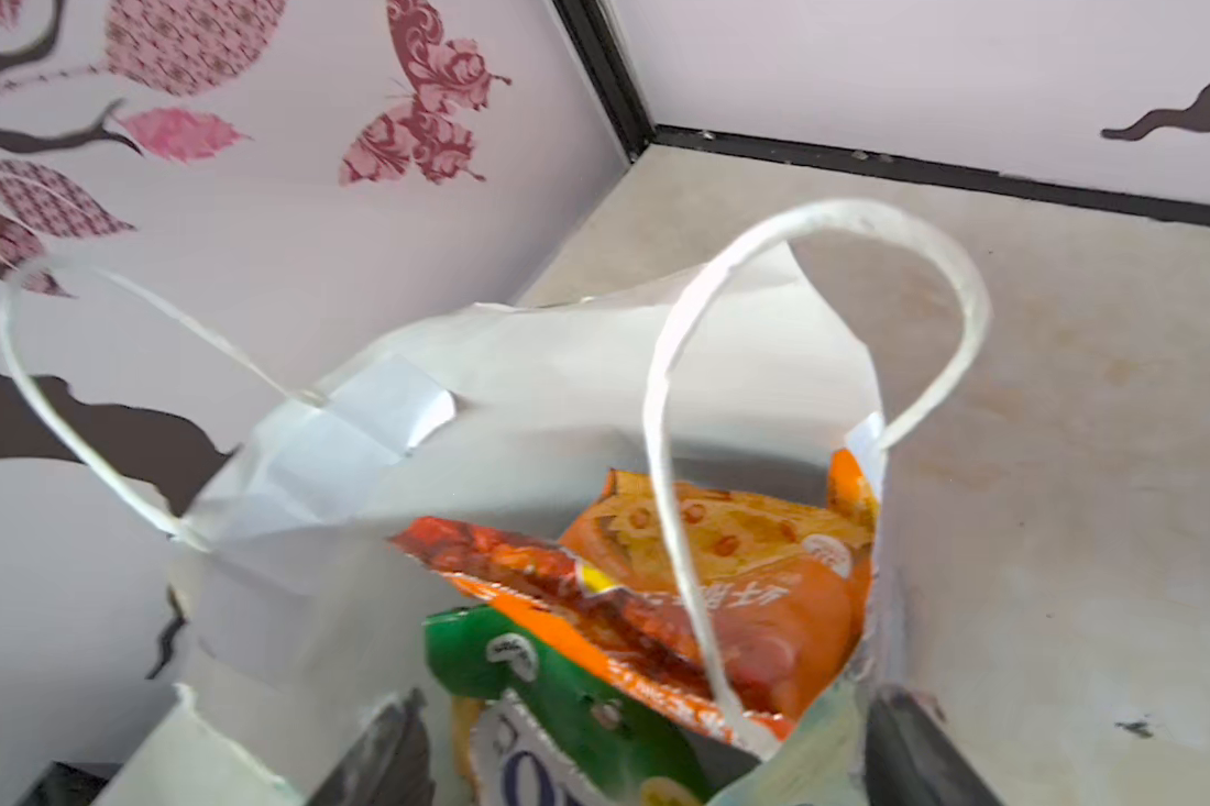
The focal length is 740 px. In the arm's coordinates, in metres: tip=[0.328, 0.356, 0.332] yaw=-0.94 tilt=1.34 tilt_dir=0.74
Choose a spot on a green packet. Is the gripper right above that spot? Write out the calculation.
Green packet: pixel (580, 768)
Going straight down, the gripper lands: below the image
Error right in the image ~ -0.068 m
Error up in the image ~ 0.041 m
Image right, in the arm's axes = (cos(yaw), sin(yaw)) = (cos(-0.94), sin(-0.94)) = (0.590, -0.808)
Image up, in the arm's axes = (-sin(yaw), cos(yaw)) = (0.808, 0.590)
Move = error right * image right + error up * image up = -0.068 * (0.590, -0.808) + 0.041 * (0.808, 0.590) = (-0.007, 0.079) m
Goal = tip + move = (0.328, 0.356) + (-0.007, 0.079) = (0.321, 0.435) m
Distance to move = sqrt((-0.007)**2 + 0.079**2) = 0.079 m
Lined up (within 0.02 m)? 0.079 >= 0.02, so no
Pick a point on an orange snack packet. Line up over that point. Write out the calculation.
Orange snack packet: pixel (587, 594)
Going straight down, the gripper lands: below the image
Error right in the image ~ -0.048 m
Error up in the image ~ 0.068 m
Image right, in the arm's axes = (cos(yaw), sin(yaw)) = (cos(-0.94), sin(-0.94)) = (0.590, -0.808)
Image up, in the arm's axes = (-sin(yaw), cos(yaw)) = (0.808, 0.590)
Move = error right * image right + error up * image up = -0.048 * (0.590, -0.808) + 0.068 * (0.808, 0.590) = (0.027, 0.079) m
Goal = tip + move = (0.328, 0.356) + (0.027, 0.079) = (0.355, 0.435) m
Distance to move = sqrt(0.027**2 + 0.079**2) = 0.083 m
Already lined up (within 0.02 m)? 0.083 >= 0.02, so no
